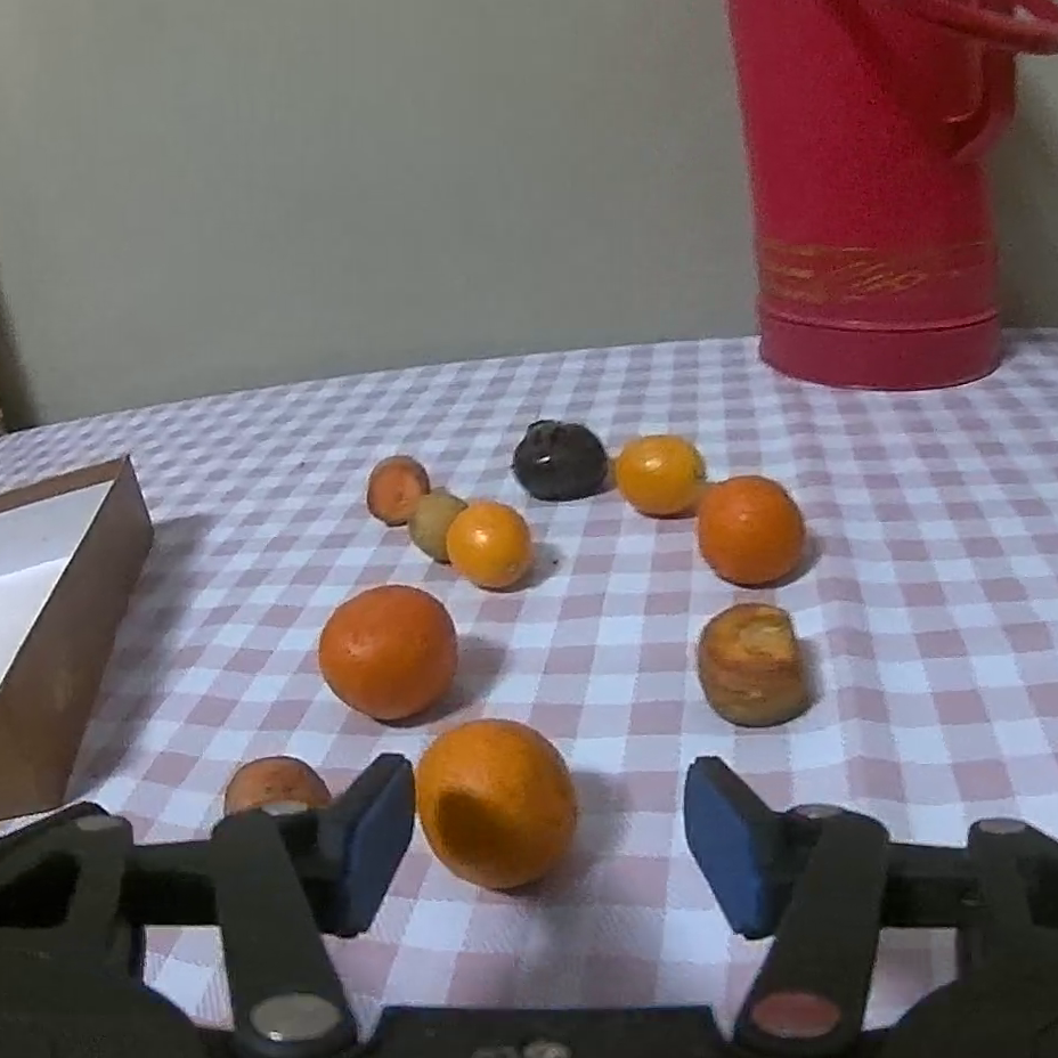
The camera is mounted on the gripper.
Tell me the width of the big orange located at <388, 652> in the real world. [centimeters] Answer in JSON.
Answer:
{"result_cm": 4.2}
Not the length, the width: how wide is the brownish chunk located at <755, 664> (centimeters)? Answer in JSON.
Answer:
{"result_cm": 3.0}
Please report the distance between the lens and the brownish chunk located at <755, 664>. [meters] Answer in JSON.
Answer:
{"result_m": 0.219}
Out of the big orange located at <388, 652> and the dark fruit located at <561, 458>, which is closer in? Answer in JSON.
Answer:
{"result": "big orange"}
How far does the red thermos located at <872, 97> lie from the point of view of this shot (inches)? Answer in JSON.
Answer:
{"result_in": 14.0}
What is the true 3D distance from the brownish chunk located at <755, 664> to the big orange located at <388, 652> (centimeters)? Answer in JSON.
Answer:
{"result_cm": 10.2}
